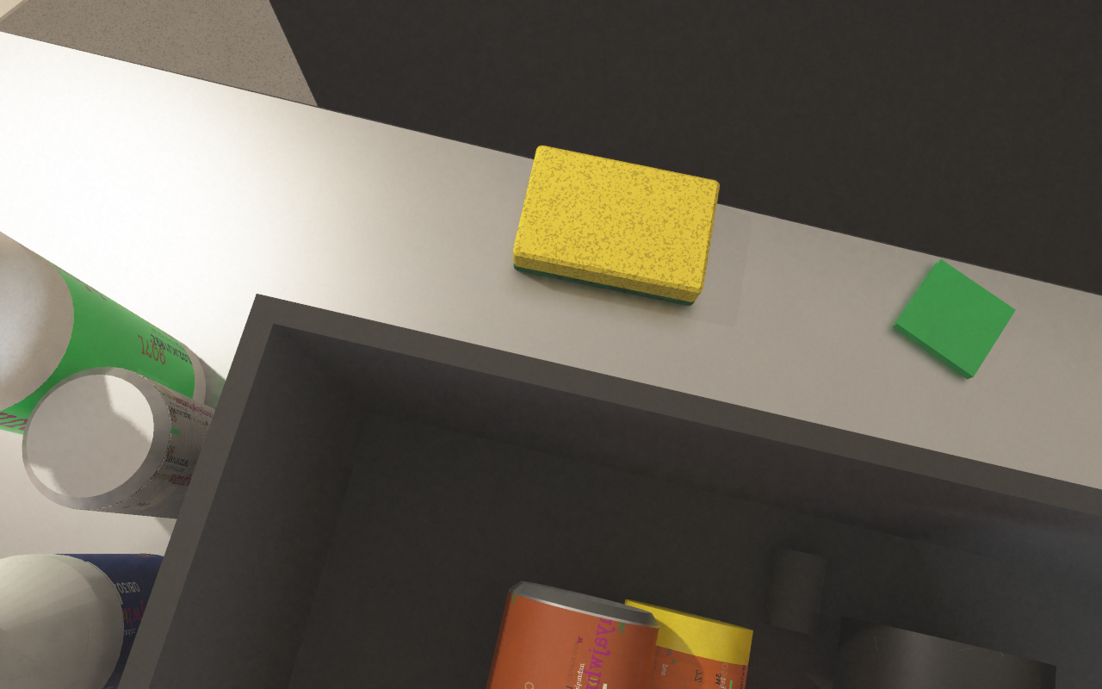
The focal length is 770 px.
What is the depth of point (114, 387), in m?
0.285
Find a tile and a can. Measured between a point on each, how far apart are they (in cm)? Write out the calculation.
Tile: pixel (954, 319), depth ≈ 43.9 cm
Can: pixel (114, 443), depth ≈ 27.9 cm
Gap in the image plane ≈ 39.2 cm
Depth gap = 43.9 - 27.9 = 16.0 cm
Total distance = sqrt(gap in the image plane^2 + depth gap^2) = sqrt(39.2^2 + 16.0^2) = 42.3 cm
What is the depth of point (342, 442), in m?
0.376
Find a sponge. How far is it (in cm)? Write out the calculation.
Location: (616, 226)
Edges: (523, 206), (710, 244)
Size in the image = sqrt((710 - 523)^2 + (244 - 206)^2) = 191 px
True size ≈ 10.5 cm
Distance = focal length * true size / size in the image = 770 * 10.5 / 191 = 42.3 cm
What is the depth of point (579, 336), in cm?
43.5
